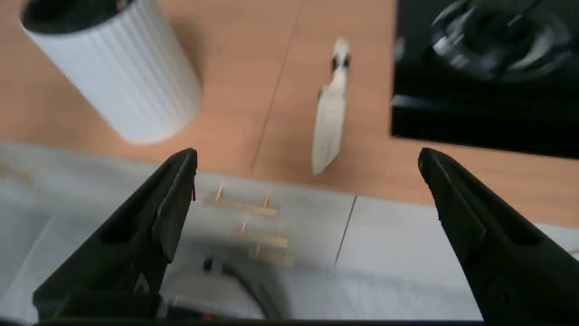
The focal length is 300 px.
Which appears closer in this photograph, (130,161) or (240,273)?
(130,161)

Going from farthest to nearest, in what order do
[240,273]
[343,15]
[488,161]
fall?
[240,273] → [343,15] → [488,161]

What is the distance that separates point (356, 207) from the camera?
505mm

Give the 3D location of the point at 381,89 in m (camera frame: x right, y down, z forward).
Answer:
(0.156, -0.122, 0.487)

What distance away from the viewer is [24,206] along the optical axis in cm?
124.8

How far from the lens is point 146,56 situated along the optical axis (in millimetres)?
354

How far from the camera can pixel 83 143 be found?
489 mm

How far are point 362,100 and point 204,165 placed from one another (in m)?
0.27

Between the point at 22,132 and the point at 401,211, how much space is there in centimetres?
66.6

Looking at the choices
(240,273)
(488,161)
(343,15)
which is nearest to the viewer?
(488,161)

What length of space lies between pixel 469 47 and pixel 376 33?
16.1 cm

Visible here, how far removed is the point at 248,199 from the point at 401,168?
0.29m

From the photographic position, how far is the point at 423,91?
47.7 centimetres

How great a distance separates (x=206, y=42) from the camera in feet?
1.89

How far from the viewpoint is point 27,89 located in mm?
566

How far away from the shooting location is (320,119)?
1.512ft

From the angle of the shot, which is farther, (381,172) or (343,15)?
(343,15)

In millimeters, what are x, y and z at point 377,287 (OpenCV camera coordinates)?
(327, 449, 1060)

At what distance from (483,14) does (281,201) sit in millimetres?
496

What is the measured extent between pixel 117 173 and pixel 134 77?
0.952 ft

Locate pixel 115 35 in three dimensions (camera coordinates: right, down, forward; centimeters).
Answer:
(-18.6, -13.8, 31.8)

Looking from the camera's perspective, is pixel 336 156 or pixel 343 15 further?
pixel 343 15

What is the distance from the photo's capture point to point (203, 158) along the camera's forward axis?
0.45 meters
